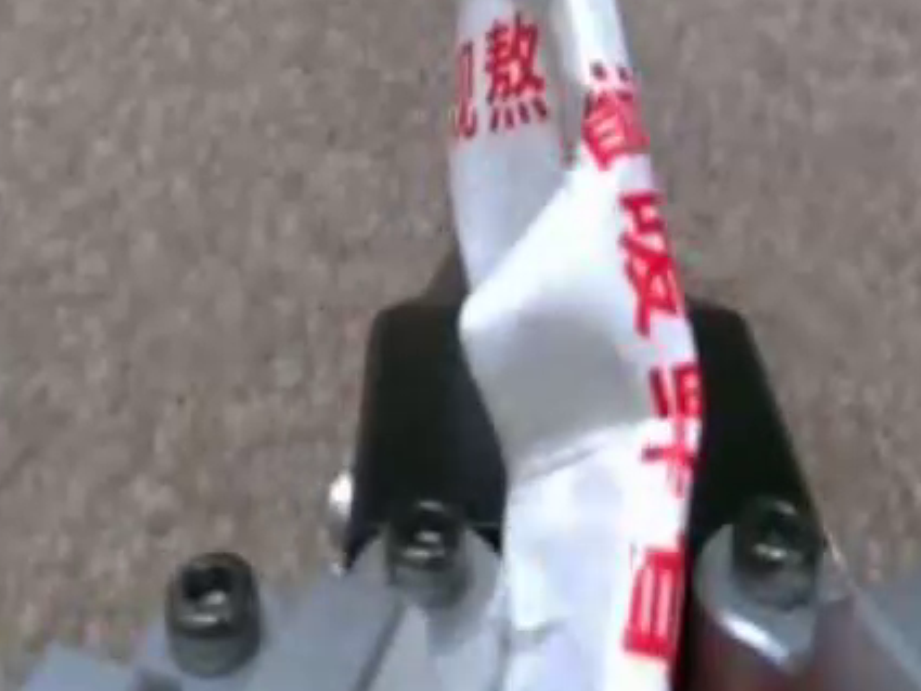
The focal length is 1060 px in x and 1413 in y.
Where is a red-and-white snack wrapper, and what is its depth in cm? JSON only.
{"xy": [575, 310], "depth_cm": 10.6}
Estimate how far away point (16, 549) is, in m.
0.16
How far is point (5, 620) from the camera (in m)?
0.16
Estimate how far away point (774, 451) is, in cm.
11.1
